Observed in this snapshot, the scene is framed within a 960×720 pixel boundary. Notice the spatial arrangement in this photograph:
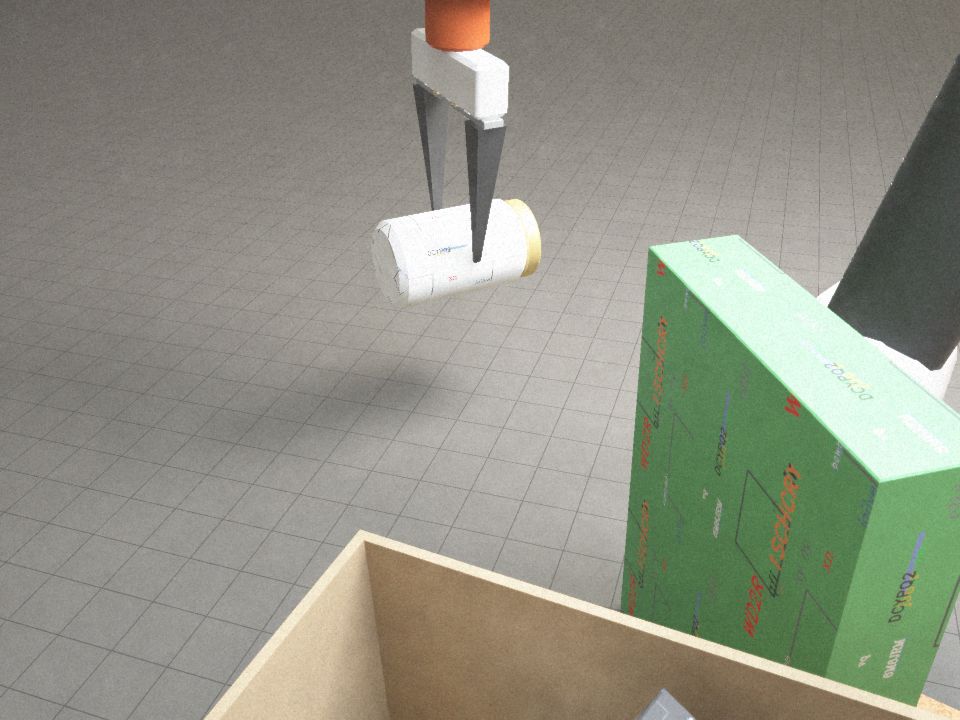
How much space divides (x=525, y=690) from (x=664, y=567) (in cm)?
16.6

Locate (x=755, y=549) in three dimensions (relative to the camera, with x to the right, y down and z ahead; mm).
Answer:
(132, 91, 408)

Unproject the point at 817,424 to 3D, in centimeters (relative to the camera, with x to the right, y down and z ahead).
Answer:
(13.4, 2.6, 34.0)

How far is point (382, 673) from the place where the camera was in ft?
1.45

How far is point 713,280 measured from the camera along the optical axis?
17.41 inches

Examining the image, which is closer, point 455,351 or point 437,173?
point 437,173

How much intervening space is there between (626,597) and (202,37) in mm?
2366

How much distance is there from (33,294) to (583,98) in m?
1.16

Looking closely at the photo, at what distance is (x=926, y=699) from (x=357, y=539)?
37.3cm

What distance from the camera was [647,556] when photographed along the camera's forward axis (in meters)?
0.56

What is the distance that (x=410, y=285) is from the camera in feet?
2.32

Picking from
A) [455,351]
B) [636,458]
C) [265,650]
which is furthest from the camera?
[455,351]

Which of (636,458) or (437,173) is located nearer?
(636,458)

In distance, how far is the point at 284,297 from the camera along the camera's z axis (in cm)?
107.9

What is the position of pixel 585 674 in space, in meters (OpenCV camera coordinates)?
(0.046, 0.138, 0.373)

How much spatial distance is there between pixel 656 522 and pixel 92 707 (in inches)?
15.69

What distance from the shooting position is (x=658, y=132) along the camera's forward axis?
159.6 centimetres

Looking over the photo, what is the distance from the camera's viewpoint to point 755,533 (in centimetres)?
40.6

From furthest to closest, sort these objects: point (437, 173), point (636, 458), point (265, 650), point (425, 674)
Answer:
point (437, 173), point (636, 458), point (425, 674), point (265, 650)

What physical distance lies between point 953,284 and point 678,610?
0.831 feet

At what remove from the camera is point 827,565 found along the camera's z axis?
13.70 inches

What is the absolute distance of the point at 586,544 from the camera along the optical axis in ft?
2.27

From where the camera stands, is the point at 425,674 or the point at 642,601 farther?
the point at 642,601
